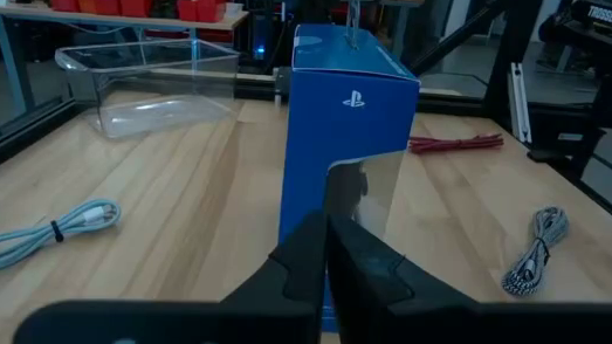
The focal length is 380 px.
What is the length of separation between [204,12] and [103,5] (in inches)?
21.35

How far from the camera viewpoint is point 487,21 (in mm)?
667

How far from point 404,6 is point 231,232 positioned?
2.172m

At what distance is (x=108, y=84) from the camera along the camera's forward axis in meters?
0.491

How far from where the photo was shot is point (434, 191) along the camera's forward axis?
18.54 inches

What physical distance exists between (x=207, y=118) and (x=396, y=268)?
57.6cm

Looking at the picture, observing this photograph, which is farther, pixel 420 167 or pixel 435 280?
pixel 420 167

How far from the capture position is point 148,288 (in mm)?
294

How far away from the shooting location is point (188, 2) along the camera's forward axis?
1.997 meters

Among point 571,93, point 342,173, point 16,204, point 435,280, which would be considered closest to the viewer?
point 435,280

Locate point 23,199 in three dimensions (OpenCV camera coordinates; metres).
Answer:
(-0.291, 0.028, 0.380)

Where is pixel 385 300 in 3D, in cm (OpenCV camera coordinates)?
(1.3, 2.1, 6.2)

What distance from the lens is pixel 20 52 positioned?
253.9 cm

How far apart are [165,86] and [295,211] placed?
40.3cm

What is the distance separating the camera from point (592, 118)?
750 mm

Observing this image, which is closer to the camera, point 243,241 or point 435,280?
point 435,280

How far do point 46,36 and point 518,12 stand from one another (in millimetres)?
4545

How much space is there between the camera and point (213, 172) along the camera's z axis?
1.521 ft

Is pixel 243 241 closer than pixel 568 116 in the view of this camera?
Yes

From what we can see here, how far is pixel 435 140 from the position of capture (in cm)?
59.2

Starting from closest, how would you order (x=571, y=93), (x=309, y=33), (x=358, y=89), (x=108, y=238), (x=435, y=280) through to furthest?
(x=435, y=280), (x=358, y=89), (x=309, y=33), (x=108, y=238), (x=571, y=93)

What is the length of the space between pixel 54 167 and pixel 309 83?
0.394 meters

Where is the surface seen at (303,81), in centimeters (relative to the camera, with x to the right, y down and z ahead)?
(-0.1, -4.5, 18.7)
